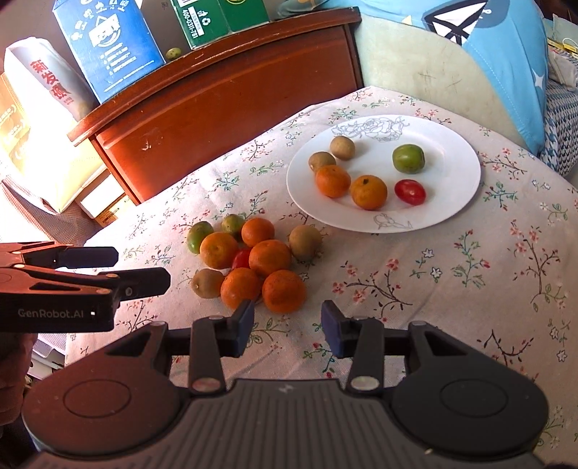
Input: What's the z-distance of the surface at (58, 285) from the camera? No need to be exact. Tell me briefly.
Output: I'd say 0.09 metres.
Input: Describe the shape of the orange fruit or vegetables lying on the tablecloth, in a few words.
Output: Round, roughly spherical
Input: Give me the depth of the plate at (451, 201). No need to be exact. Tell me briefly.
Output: Its depth is about 0.19 metres.
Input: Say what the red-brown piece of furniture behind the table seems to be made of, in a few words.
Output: Polished wood
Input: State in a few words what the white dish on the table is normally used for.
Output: Serving or holding food
